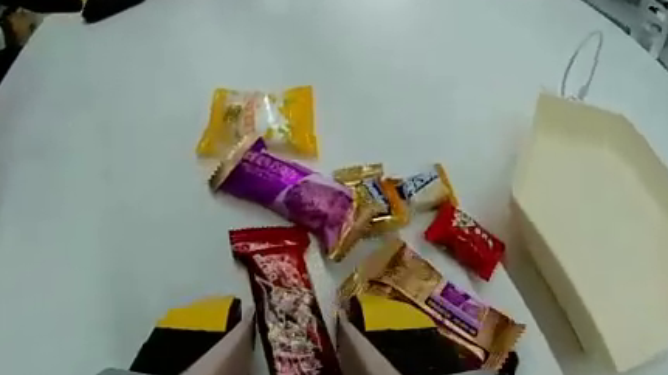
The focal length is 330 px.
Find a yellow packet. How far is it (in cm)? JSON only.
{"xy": [282, 118], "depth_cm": 19.5}
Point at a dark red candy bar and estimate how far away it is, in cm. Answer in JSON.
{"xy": [454, 231], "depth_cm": 14.3}
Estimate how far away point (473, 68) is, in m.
0.267
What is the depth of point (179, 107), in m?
0.231
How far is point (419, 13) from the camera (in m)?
0.349
